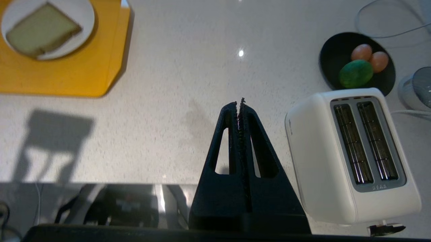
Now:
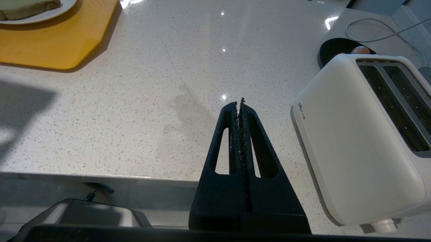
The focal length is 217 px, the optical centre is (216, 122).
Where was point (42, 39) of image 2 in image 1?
[74, 68]
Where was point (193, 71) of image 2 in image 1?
[200, 86]
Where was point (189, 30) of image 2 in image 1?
[195, 40]
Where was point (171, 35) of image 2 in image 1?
[179, 48]
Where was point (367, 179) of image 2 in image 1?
[327, 196]
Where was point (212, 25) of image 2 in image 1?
[217, 30]
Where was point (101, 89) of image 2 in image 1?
[127, 111]
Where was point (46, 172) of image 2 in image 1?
[100, 182]
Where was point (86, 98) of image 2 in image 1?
[117, 121]
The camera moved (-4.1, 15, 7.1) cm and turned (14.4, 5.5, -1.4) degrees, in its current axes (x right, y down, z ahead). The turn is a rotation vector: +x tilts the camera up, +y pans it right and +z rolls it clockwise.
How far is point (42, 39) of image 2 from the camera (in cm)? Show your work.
In image 1: (74, 68)
Lens distortion: small
Corrected for the turn = (74, 68) rotated by (-14.4, -5.5, 1.4) degrees = (48, 118)
Disparity in y = 118 - 39 = 79 px
Pixels from centre = 118 - 122 = -4 px
Depth = (focal length × move down - pixels from centre × move ahead) / disparity = (217 × 15 - (-4) × 7.1) / 79 = (3255 - (-28.4)) / 79 = 3283.4 / 79 = 41.6 cm
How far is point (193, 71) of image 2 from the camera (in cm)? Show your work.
In image 1: (200, 86)
Lens distortion: small
Corrected for the turn = (200, 86) rotated by (-14.4, -5.5, 1.4) degrees = (179, 140)
Disparity in y = 140 - 71 = 69 px
Pixels from centre = 140 - 122 = 18 px
Depth = (focal length × move down - pixels from centre × move ahead) / disparity = (217 × 15 - 18 × 7.1) / 69 = (3255 - 127.8) / 69 = 3127.2 / 69 = 45.3 cm
